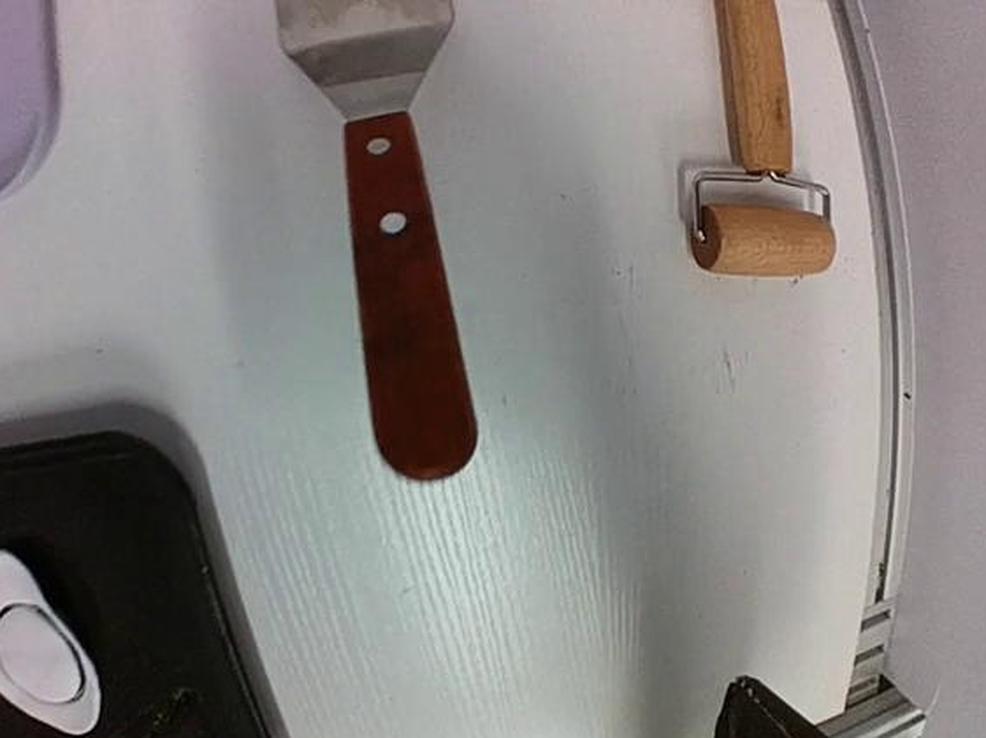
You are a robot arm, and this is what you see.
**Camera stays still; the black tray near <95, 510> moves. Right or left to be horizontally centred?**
right

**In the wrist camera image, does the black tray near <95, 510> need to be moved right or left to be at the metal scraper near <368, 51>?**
right

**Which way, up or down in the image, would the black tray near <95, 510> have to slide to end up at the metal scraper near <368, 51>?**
up

